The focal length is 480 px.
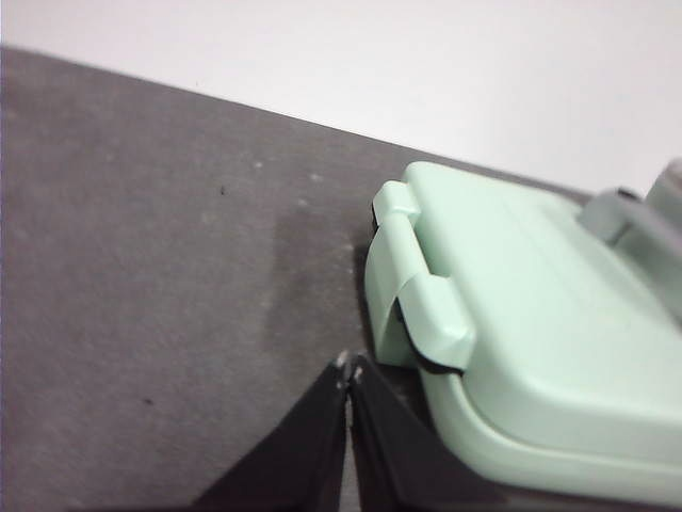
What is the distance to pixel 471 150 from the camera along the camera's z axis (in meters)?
0.75

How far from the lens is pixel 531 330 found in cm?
23.4

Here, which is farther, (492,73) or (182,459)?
(492,73)

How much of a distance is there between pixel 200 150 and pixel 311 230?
165 millimetres

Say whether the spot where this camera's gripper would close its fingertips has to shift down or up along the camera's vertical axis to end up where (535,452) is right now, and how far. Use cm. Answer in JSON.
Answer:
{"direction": "down", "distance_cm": 5.8}

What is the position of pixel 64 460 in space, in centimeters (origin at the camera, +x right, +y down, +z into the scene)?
(-12.1, 8.7, 20.7)

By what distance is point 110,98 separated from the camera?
1.793ft

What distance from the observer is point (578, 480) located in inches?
9.17

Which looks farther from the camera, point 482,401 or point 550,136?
point 550,136

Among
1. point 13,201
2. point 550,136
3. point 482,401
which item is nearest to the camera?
point 482,401

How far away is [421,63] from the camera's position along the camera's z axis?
67.1 centimetres

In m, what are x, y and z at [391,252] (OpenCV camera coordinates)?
(0.027, -0.003, 0.305)

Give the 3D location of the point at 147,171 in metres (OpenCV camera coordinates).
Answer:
(-0.179, -0.076, 0.433)

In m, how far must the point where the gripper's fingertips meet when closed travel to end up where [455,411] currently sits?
0.13

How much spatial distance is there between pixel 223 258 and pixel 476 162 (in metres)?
0.52

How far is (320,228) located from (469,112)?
39.4 cm

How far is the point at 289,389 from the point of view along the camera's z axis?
27.4 centimetres

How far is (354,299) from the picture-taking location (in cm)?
36.4

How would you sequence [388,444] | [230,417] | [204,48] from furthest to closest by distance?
[204,48]
[230,417]
[388,444]

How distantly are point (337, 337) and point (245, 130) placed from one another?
0.36m

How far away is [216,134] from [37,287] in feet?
1.02

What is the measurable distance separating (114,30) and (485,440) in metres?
0.64

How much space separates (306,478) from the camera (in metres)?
0.07

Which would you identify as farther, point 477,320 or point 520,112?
point 520,112

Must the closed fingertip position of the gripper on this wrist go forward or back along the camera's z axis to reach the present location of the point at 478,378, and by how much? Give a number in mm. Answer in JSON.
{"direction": "forward", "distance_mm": 100}

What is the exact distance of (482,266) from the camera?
0.28 metres

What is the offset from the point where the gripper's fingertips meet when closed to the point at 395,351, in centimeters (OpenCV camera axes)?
(2.8, 2.9, 17.8)
